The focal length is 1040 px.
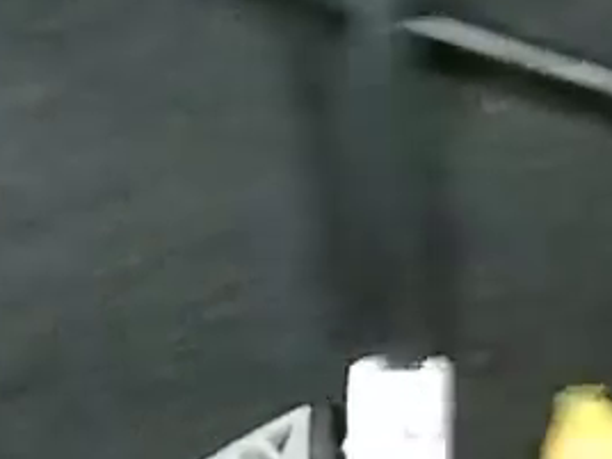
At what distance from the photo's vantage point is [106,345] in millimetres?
128

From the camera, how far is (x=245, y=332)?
0.127 m

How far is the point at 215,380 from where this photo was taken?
0.423 feet

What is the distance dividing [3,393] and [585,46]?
8.1cm

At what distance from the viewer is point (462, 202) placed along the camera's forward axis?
12.2cm

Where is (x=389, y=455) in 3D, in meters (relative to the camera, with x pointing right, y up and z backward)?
(0.010, -0.026, -0.118)

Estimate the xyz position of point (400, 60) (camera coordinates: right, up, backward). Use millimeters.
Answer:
(11, 19, -117)

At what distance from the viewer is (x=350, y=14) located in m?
0.116

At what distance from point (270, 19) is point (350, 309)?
3.5cm

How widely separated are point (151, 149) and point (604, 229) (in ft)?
0.178

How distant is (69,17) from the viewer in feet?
0.391

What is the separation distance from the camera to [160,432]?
0.428ft

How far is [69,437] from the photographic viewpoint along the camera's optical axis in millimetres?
130

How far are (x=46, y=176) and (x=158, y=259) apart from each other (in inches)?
0.62

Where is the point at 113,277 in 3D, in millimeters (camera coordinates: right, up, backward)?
(-23, -6, -126)

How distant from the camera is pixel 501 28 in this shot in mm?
116

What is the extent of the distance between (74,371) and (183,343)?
0.045 feet
